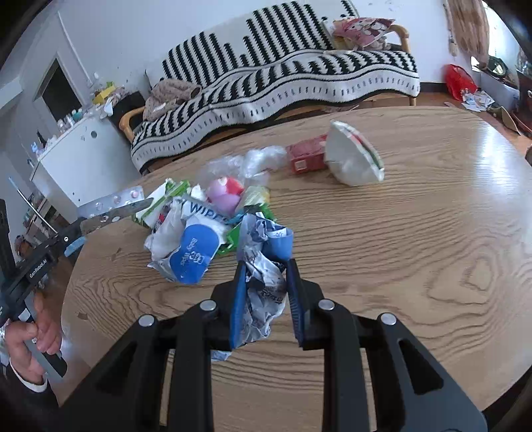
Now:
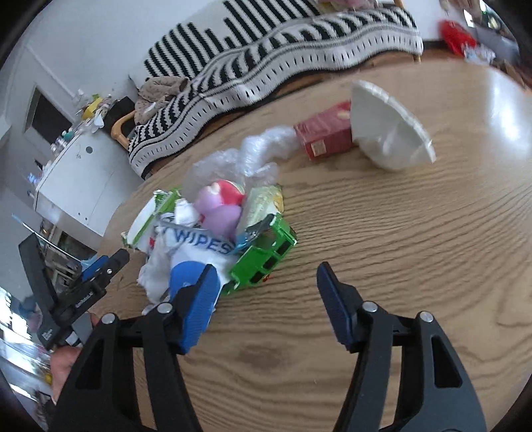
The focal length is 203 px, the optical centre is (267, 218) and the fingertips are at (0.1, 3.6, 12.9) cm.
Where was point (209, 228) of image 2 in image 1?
[216, 206]
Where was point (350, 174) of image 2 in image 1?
[320, 186]
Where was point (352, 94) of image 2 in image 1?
[329, 130]
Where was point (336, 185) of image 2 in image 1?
[309, 192]
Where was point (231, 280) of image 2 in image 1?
[227, 242]
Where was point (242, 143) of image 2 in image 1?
[247, 153]
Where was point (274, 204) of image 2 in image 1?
[263, 198]
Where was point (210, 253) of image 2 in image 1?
[215, 222]
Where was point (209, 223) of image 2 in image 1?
[216, 203]
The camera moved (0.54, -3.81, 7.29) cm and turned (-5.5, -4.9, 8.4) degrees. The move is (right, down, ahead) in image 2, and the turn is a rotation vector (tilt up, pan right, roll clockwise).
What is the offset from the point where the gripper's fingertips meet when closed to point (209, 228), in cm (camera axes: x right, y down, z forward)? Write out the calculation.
Same point in image 1: (216, 206)
Lens distortion: small
Corrected for the turn = (216, 206) rotated by (5.5, 4.9, -8.4) degrees = (231, 193)
Shift in y = 193 - 228 = -35 px
Pixels from centre = 193 - 218 = -25 px
Depth = (focal length · move down - pixels from centre · move ahead) / shift = (203 · (-3.81) - (-25) · 7.29) / (-35) = (-773.43 - (-182.25)) / (-35) = -591.18 / (-35) = 16.9 cm
Right of the camera = (x - centre x) · depth / focal length = (209 - 267) · 16.9 / 203 = -4.8 cm
Down from the camera = (y - centre y) · depth / focal length = (228 - 218) · 16.9 / 203 = 0.8 cm
Offset = (right, down, depth) - fingertips = (-4.8, 0.8, 16.9) - (0.1, 3.6, 12.9) = (-4.9, -2.8, 4.0) cm
If I closed now, would that point be between the fingertips? no
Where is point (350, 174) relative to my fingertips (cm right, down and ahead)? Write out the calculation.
Same point in image 1: (320, 186)
Lens distortion: too large to triangulate
Depth by eye ≈ 18.0 cm
Right of the camera ≈ 8.0 cm
Down from the camera ≈ -4.2 cm
Offset = (right, down, depth) - fingertips = (8.0, -4.2, 18.0) - (0.1, 3.6, 12.9) = (7.9, -7.8, 5.1) cm
If I closed now, would that point be between the fingertips? no
